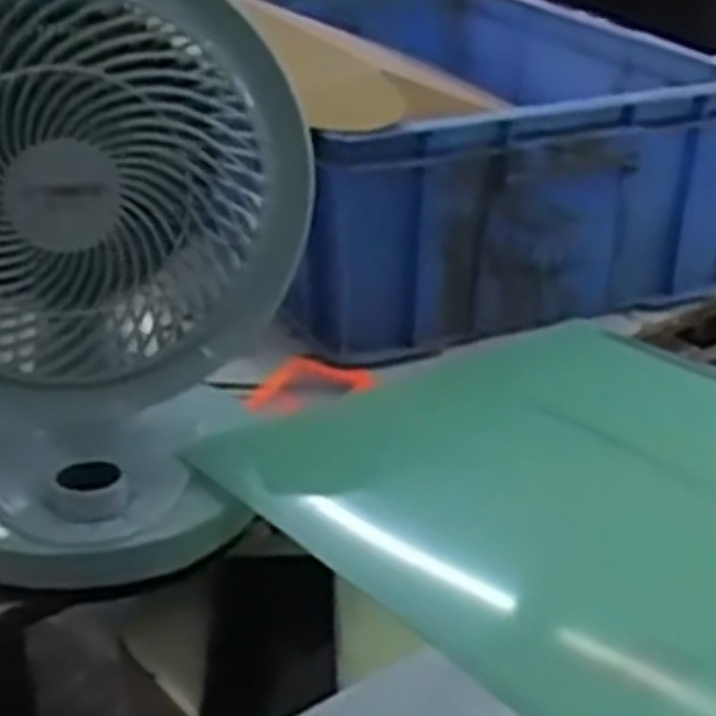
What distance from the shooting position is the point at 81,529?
0.599m

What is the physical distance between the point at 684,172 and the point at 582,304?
11.6 centimetres

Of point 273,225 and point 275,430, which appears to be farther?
point 275,430

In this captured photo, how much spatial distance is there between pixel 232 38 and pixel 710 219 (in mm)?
501

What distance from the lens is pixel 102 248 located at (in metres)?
0.569

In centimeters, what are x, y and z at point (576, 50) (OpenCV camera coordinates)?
(18.7, -26.4, 107.2)

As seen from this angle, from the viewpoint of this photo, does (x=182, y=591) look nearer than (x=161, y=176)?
No

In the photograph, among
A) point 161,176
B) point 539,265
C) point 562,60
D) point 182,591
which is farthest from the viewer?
point 562,60

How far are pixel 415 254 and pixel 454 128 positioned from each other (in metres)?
0.086

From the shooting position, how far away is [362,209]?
0.814m

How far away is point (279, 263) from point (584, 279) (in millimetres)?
372

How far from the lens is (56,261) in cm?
56.9

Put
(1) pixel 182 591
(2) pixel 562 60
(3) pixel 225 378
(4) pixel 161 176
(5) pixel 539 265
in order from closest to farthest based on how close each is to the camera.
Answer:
(4) pixel 161 176 → (1) pixel 182 591 → (3) pixel 225 378 → (5) pixel 539 265 → (2) pixel 562 60

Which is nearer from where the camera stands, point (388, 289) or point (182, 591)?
point (182, 591)

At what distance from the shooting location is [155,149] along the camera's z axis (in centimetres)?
56.0

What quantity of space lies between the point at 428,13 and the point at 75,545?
798mm

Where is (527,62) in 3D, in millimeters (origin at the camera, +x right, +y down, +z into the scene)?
(157, -274, 1158)

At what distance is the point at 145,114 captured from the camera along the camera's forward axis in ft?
1.791

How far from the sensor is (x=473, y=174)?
817 millimetres

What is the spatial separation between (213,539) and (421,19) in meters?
0.757

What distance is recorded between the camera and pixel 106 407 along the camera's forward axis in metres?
0.642

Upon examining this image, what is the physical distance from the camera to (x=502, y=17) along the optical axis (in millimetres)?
1201

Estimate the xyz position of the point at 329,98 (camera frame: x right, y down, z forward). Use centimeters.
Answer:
(-1.8, -16.2, 77.2)
